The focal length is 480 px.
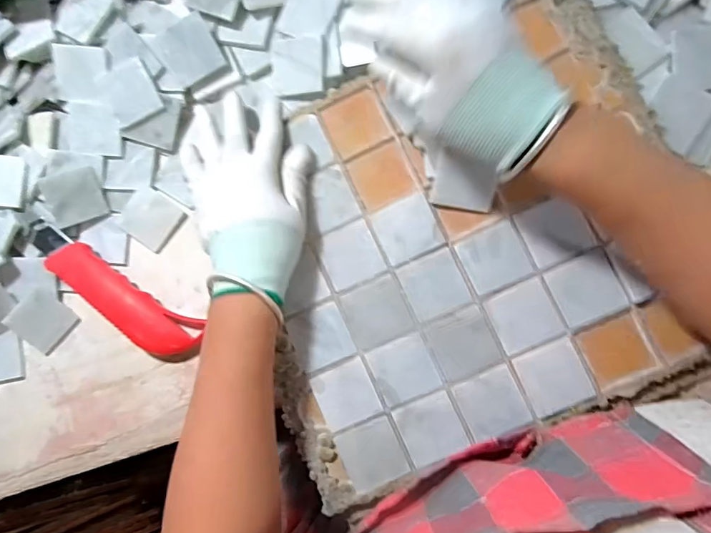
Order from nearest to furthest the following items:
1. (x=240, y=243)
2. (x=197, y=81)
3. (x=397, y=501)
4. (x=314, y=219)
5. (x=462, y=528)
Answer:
(x=462, y=528) < (x=397, y=501) < (x=240, y=243) < (x=314, y=219) < (x=197, y=81)

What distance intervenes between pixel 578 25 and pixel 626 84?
6.2 cm

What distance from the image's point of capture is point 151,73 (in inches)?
17.21

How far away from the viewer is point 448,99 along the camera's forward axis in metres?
0.29

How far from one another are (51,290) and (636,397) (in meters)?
0.52

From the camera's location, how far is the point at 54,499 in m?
0.54

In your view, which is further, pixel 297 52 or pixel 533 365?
pixel 297 52

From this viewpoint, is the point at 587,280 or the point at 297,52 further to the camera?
the point at 297,52

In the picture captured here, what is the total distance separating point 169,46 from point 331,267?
0.25 metres

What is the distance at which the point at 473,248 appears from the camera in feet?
1.29

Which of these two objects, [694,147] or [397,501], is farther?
[694,147]

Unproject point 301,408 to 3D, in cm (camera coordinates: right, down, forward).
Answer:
(-4.5, 11.7, 38.8)

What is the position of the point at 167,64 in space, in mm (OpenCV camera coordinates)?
(-174, -186, 440)

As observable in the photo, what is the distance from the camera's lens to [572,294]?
0.38 metres

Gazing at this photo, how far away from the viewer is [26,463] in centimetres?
43.0

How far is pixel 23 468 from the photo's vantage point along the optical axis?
42.9 centimetres

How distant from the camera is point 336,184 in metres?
0.41

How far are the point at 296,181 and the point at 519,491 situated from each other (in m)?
0.27

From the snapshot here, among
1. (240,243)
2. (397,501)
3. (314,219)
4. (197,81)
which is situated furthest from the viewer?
(197,81)

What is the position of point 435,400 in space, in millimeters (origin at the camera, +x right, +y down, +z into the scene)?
(63, 107, 379)

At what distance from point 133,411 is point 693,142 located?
53.7 centimetres

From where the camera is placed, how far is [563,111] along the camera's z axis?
0.929 ft

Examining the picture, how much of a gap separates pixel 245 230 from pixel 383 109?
0.16 metres
